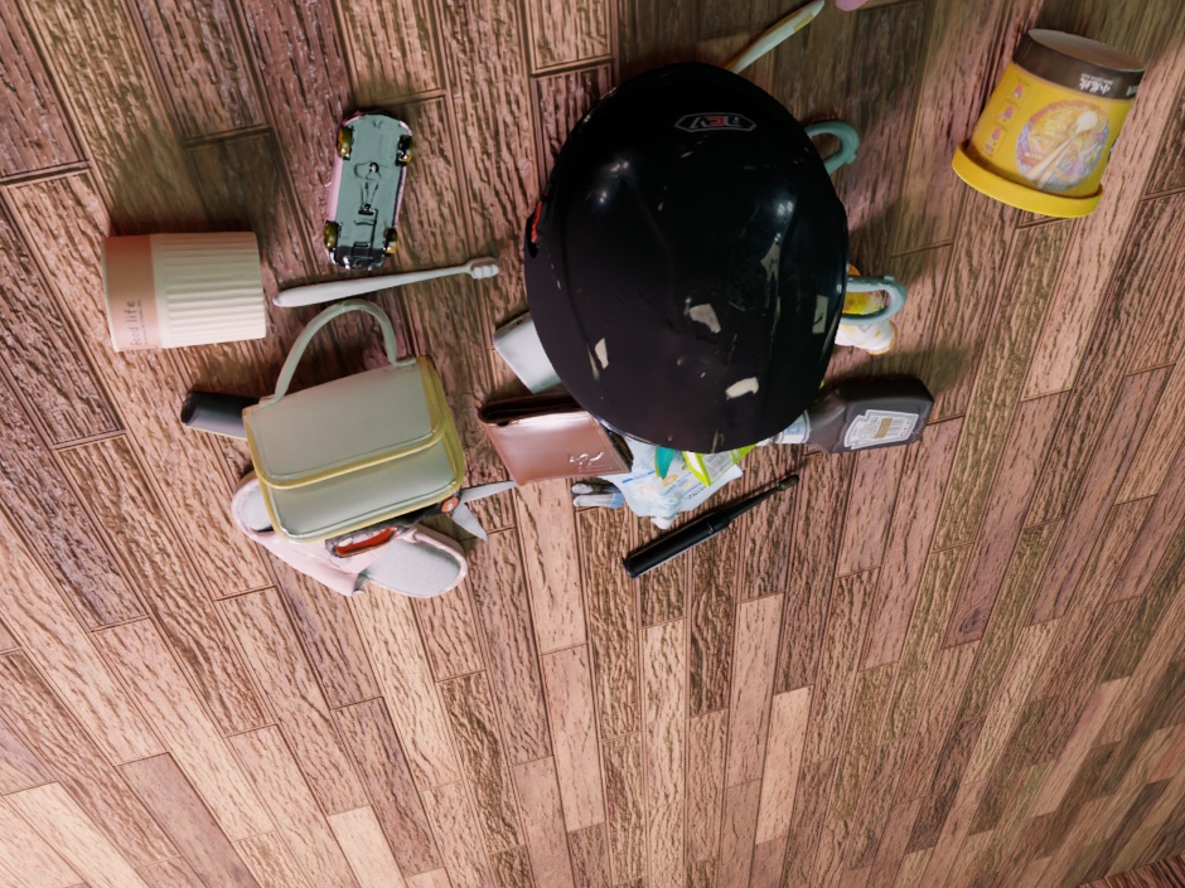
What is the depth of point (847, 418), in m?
1.141
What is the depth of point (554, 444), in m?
1.038
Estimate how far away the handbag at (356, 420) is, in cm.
93.0
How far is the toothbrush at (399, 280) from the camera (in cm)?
92.0
